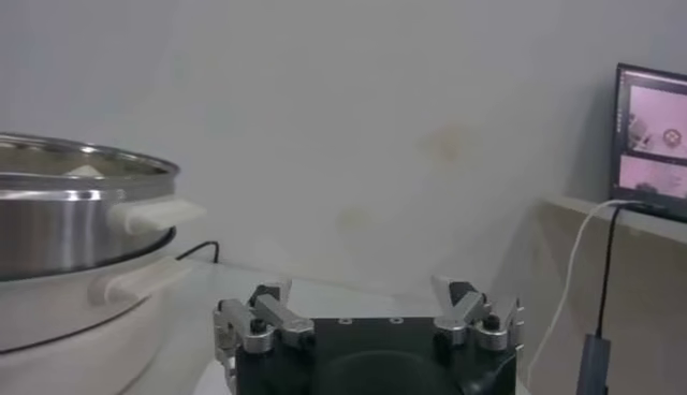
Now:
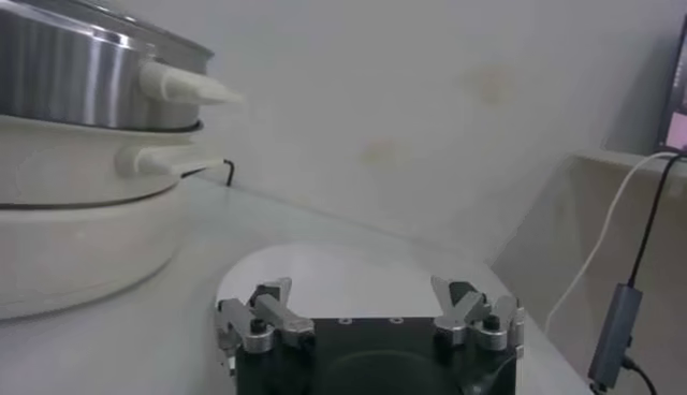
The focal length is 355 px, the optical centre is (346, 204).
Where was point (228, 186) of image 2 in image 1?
[215, 263]
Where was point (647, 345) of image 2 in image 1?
[646, 379]
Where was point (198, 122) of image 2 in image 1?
[170, 230]
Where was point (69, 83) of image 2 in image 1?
[46, 241]
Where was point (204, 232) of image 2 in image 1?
[189, 320]
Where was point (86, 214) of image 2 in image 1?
[66, 344]
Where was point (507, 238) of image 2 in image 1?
[489, 286]
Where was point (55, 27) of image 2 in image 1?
[31, 201]
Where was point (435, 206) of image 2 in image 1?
[415, 262]
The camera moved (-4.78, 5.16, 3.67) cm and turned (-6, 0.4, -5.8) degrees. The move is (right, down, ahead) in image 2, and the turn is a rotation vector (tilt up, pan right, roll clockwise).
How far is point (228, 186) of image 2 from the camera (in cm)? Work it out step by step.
In image 1: (215, 263)
Lens distortion: small
Without the rotation = (215, 263) rotated by (6, -0.4, 5.8) degrees = (210, 212)
Disparity in y = 212 - 186 = 26 px
Pixels from centre = 212 - 204 = 8 px
Depth = (focal length * move down - pixels from centre * move ahead) / disparity = (355 * 5.16 - 8 * 3.67) / 26 = (1831.8 - 29.36) / 26 = 1802.44 / 26 = 69.3 cm
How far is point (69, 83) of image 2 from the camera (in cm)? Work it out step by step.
In image 1: (46, 241)
Lens distortion: small
Without the rotation = (46, 241) rotated by (6, -0.4, 5.8) degrees = (42, 173)
Disparity in y = 173 - 83 = 90 px
Pixels from centre = 173 - 204 = -31 px
Depth = (focal length * move down - pixels from centre * move ahead) / disparity = (355 * 5.16 - (-31) * 3.67) / 90 = (1831.8 - (-113.77)) / 90 = 1945.57 / 90 = 21.6 cm
